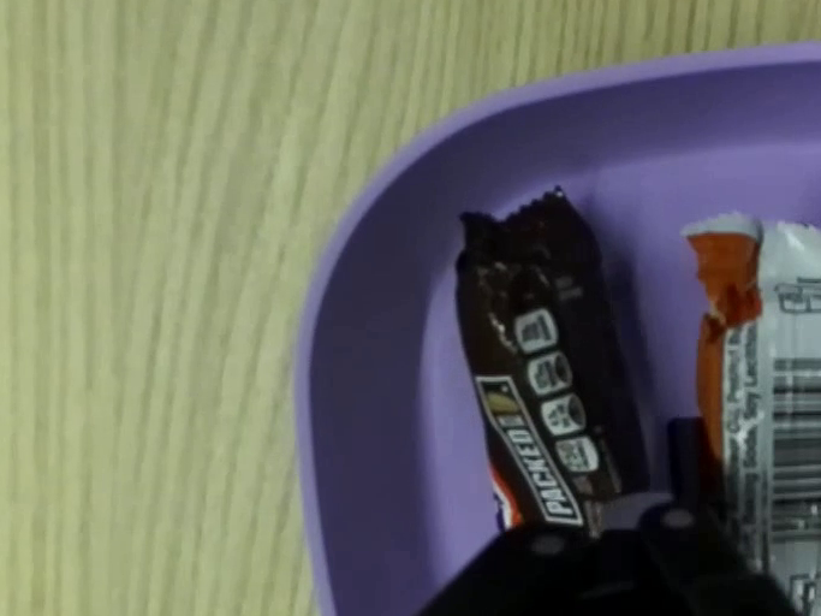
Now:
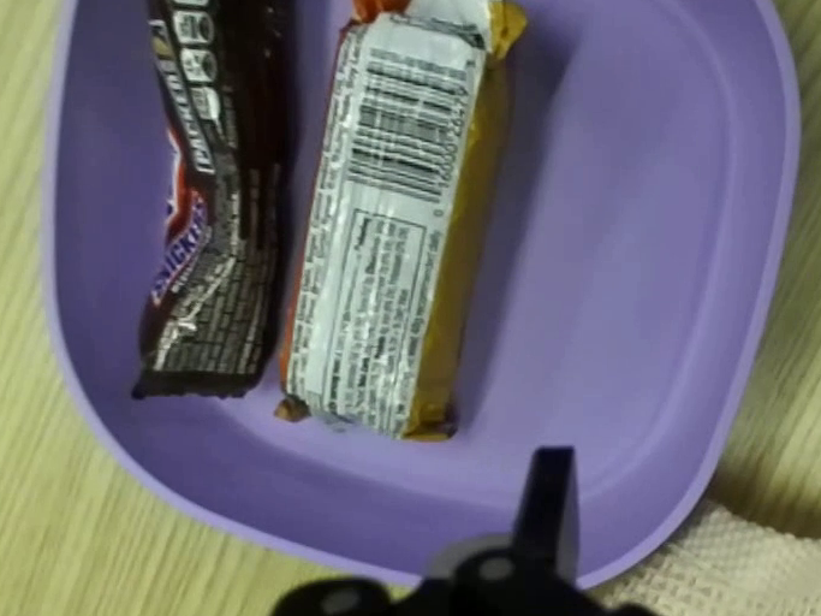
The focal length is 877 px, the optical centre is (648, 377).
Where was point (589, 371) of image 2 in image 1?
out of view
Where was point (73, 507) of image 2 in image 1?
out of view
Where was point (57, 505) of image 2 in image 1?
out of view
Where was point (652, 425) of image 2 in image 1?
out of view
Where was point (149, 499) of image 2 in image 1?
out of view
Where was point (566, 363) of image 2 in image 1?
out of view
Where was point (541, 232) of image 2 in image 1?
out of view
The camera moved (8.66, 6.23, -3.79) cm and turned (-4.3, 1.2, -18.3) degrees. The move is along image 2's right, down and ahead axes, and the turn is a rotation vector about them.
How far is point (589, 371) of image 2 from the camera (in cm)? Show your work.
Same point in image 1: out of view, so can't triangulate
Estimated depth ≈ 24.8 cm
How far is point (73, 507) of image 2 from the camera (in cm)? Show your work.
Same point in image 1: out of view, so can't triangulate
Estimated depth ≈ 27.7 cm
